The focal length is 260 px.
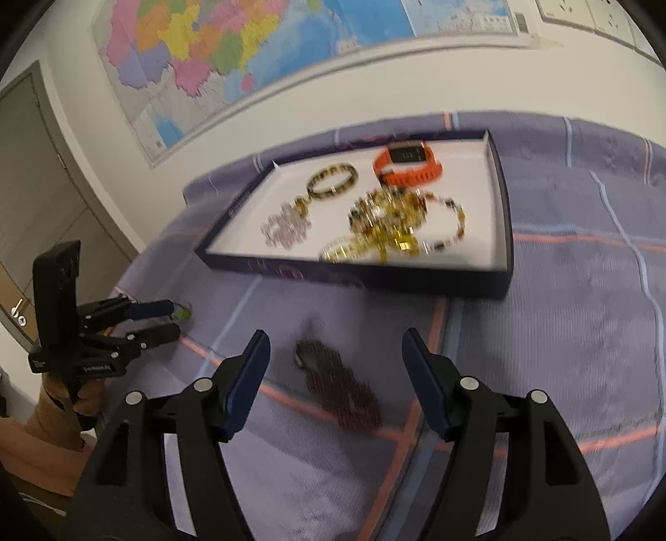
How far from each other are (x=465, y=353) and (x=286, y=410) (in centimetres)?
10.8

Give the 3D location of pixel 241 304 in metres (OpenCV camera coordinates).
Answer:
(-0.084, 0.032, 0.217)

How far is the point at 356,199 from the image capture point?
251 mm

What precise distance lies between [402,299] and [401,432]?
84 millimetres

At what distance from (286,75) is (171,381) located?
0.426 metres

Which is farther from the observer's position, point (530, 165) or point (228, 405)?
point (530, 165)

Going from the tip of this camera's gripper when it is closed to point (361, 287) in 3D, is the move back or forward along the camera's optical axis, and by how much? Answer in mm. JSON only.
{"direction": "forward", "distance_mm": 47}

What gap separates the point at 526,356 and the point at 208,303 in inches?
10.49

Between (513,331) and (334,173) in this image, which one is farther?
(334,173)

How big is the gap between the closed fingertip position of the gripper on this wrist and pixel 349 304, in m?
0.047

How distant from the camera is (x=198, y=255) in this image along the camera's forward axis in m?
0.258

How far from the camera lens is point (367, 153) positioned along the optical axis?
0.286 m

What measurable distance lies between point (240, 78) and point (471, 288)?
18.08 inches

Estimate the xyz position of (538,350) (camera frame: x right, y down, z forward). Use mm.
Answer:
(110, 44, 100)

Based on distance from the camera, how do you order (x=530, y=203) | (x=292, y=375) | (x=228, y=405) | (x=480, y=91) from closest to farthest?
(x=228, y=405) → (x=292, y=375) → (x=530, y=203) → (x=480, y=91)

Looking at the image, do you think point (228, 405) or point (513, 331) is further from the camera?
point (513, 331)

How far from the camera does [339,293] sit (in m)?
0.185

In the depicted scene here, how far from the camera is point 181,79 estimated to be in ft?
1.145

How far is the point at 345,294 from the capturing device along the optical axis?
18.2 cm

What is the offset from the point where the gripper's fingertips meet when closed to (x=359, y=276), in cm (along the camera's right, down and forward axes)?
(1.5, -3.1, 3.7)

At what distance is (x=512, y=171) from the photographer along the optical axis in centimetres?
20.9

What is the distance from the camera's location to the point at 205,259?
10.20 inches

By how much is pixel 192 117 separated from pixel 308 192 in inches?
15.62

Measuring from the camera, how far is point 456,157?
0.235 metres

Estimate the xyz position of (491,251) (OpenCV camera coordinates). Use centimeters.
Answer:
(10.9, -1.2, 15.4)

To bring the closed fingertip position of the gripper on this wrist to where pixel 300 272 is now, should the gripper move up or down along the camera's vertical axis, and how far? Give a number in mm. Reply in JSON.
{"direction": "up", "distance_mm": 33}

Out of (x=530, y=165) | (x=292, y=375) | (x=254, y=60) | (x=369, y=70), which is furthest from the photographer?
(x=254, y=60)
